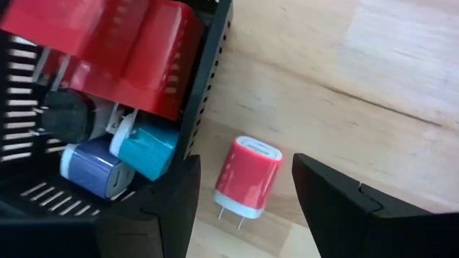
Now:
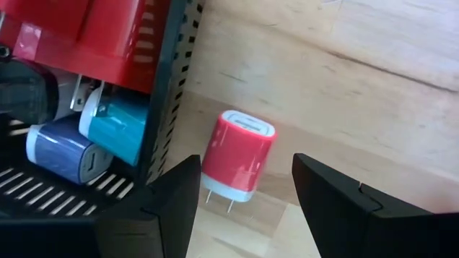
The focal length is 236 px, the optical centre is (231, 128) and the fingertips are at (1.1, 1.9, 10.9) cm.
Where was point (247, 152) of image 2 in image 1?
[257, 173]
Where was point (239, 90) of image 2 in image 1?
[251, 119]
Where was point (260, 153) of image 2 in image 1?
[269, 174]
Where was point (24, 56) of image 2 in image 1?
[74, 87]
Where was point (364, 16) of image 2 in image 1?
[357, 60]
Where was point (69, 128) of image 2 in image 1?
[100, 148]
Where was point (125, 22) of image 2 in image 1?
[161, 60]
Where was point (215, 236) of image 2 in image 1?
[223, 254]
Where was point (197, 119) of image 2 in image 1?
[213, 143]
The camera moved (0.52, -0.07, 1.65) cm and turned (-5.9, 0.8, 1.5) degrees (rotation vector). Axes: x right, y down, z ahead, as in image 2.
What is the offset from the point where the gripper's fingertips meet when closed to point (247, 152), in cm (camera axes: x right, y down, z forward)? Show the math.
Same point in image 1: (257, 173)
Lens distortion: small
Corrected for the turn = (257, 173) rotated by (5.9, -0.8, -1.5) degrees = (254, 148)
Shift in x = 254 − 247 = 7 px, too small to triangulate
Depth ≈ 10.6 cm
Right of the camera = (x − centre x) × depth / focal length = (247 − 231) × 10.6 / 236 = 0.7 cm
Down from the camera = (y − centre y) × depth / focal length = (152 − 128) × 10.6 / 236 = 1.1 cm
Offset = (right, down, depth) − fingertips = (0.7, 1.1, 10.6) − (1.1, 1.9, 10.9) = (-0.4, -0.8, -0.3) cm
Between the fingers? yes
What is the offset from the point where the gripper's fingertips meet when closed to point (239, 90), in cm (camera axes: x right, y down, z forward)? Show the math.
Same point in image 1: (251, 119)
Lens distortion: small
Corrected for the turn = (251, 119) rotated by (5.9, -0.8, -1.5) degrees = (247, 94)
Shift in x = 247 − 239 = 8 px, too small to triangulate
Depth ≈ 12.6 cm
Right of the camera = (x − centre x) × depth / focal length = (239 − 231) × 12.6 / 236 = 0.4 cm
Down from the camera = (y − centre y) × depth / focal length = (90 − 128) × 12.6 / 236 = -2.0 cm
Offset = (right, down, depth) − fingertips = (0.4, -2.0, 12.6) − (1.1, 1.9, 10.9) = (-0.7, -3.9, 1.7) cm
Between the fingers? no
